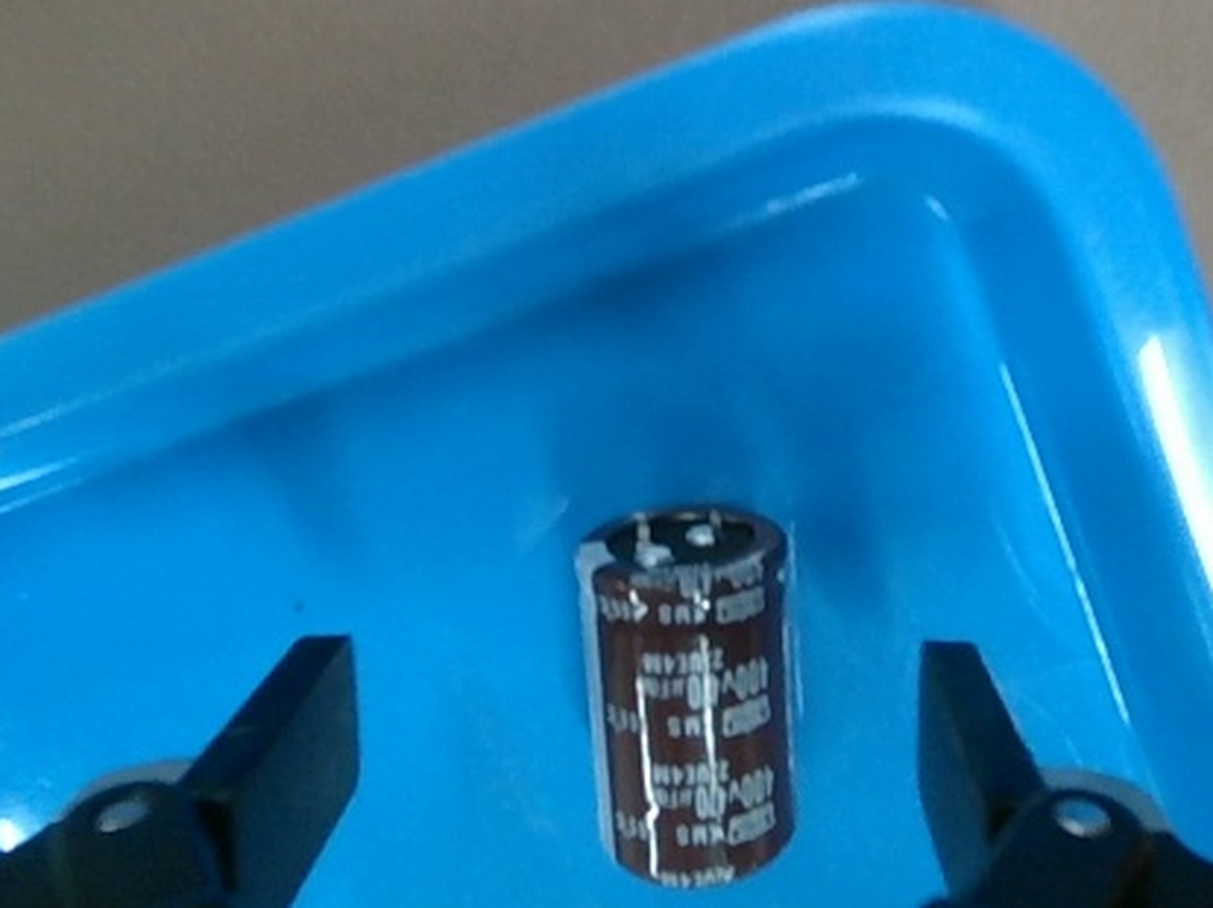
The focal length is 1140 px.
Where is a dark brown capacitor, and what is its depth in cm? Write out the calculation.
Position in the image: (692, 689)
Opposite edges: (678, 511), (710, 885)
Apparent span = sqrt((710 - 678)^2 + (885 - 511)^2) = 375 px
Physical span: about 5.2 cm
Depth = focal length * physical span / apparent span = 1140 * 5.2 / 375 = 15.8 cm
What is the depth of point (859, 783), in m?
0.182
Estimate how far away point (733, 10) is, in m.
0.166
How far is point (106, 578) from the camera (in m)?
0.189
